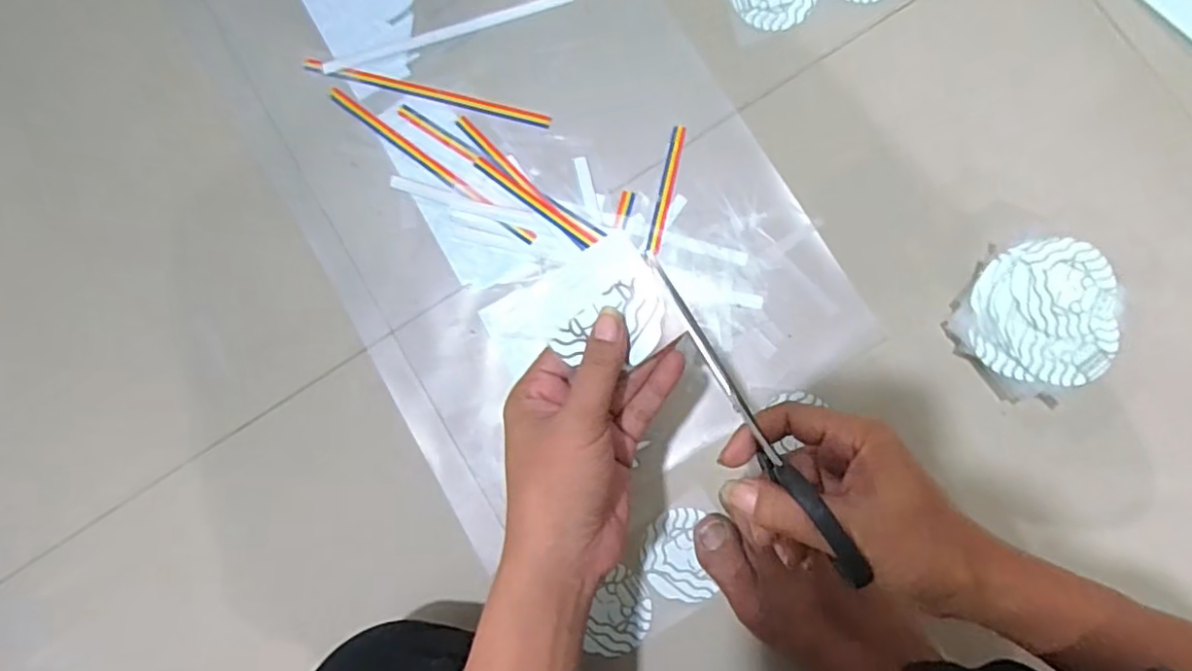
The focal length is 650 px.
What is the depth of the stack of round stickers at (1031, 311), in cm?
46.6
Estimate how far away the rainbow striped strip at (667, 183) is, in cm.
51.7
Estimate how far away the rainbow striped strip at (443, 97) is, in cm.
54.9
